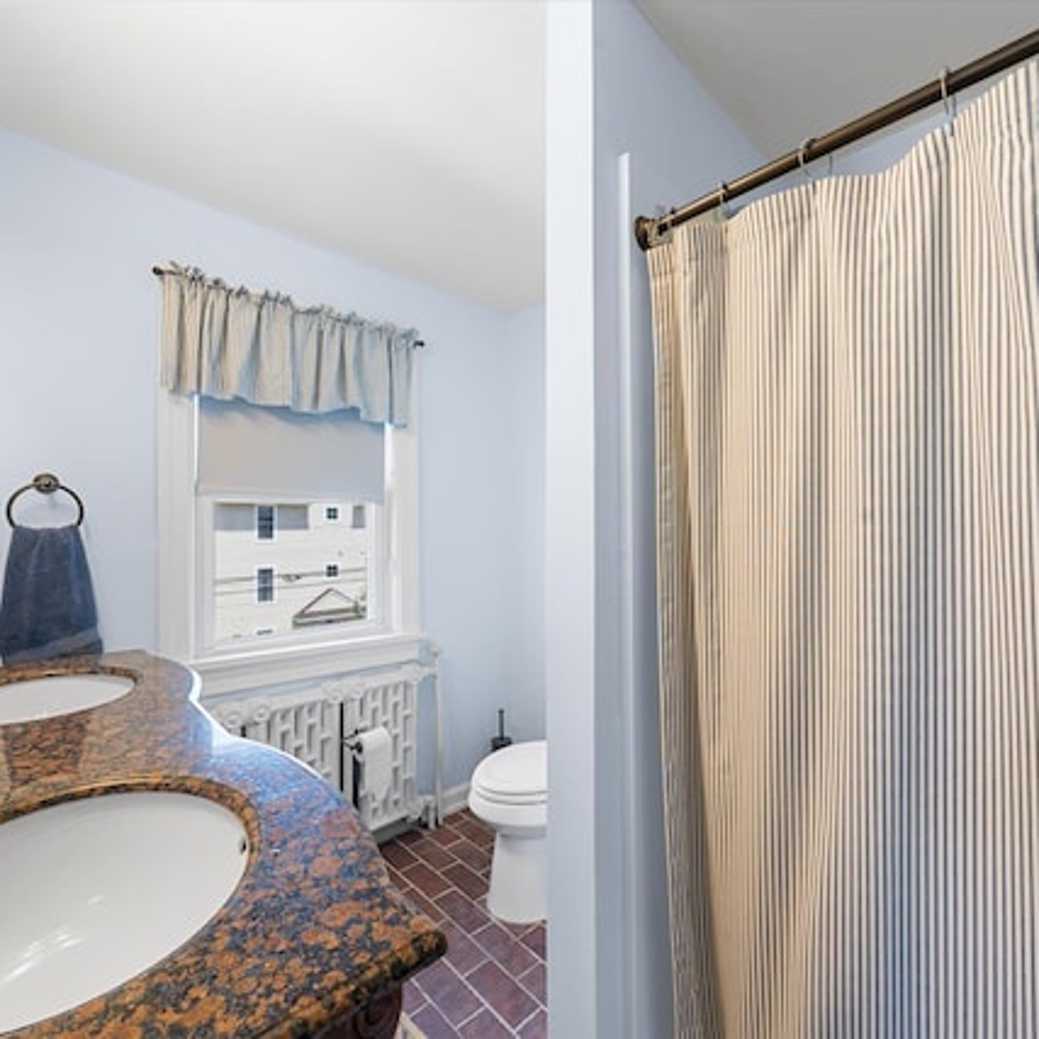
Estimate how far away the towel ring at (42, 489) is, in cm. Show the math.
Endpoints: (4, 505), (84, 505)
Real size ≈ 22.4 cm
Size in pixels = 84 − 4 = 80 px
Focal length ≈ 560 px
Depth = focal length × real size / size in pixels = 560 × 22.4 / 80 = 156.8 cm
